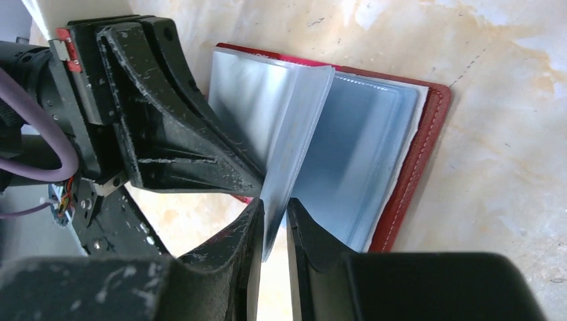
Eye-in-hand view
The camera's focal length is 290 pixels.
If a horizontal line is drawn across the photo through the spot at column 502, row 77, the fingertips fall below it.
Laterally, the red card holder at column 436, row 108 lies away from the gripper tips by 7.5 centimetres to the right.
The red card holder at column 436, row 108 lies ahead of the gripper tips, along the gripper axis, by 2.5 centimetres.
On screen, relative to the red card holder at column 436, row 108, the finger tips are lower.
